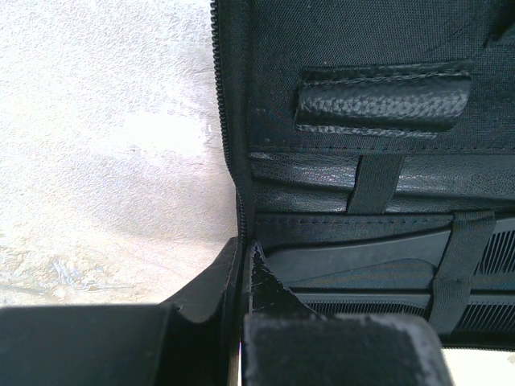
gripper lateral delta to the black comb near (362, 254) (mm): right: 56
